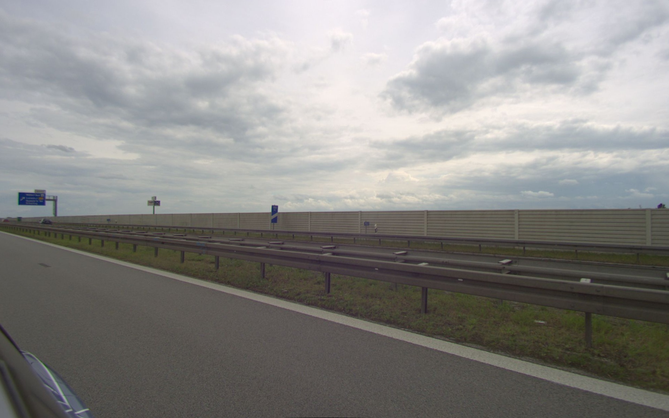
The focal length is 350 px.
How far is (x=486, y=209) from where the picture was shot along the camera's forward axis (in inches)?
735

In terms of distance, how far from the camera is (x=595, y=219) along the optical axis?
612 inches

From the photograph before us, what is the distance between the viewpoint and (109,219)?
6008cm

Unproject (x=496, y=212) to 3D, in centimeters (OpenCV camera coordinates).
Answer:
(880, 24, 1832)

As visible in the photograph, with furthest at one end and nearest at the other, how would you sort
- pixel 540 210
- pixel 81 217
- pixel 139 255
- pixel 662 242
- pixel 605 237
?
1. pixel 81 217
2. pixel 540 210
3. pixel 605 237
4. pixel 662 242
5. pixel 139 255

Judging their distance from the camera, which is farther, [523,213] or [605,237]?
[523,213]

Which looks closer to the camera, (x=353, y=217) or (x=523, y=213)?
(x=523, y=213)

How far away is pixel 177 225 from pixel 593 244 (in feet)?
135

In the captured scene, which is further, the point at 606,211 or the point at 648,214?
the point at 606,211

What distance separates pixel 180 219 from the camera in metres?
42.6

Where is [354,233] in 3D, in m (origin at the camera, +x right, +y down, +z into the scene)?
(1.79, 1.75, 24.46)

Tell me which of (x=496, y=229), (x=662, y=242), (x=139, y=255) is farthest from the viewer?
(x=496, y=229)

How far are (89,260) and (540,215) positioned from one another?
1907cm

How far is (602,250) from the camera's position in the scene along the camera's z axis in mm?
15269

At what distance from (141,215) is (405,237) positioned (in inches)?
1747

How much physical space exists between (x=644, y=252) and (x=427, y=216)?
32.1ft

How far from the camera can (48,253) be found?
44.8 ft

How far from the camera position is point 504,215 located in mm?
18028

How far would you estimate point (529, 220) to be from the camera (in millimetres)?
17285

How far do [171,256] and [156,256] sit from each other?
475 mm

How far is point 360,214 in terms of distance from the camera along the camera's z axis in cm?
2421

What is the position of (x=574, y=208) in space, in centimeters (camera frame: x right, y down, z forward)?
(1131, 4, 1604)

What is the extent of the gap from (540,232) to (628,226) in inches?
130
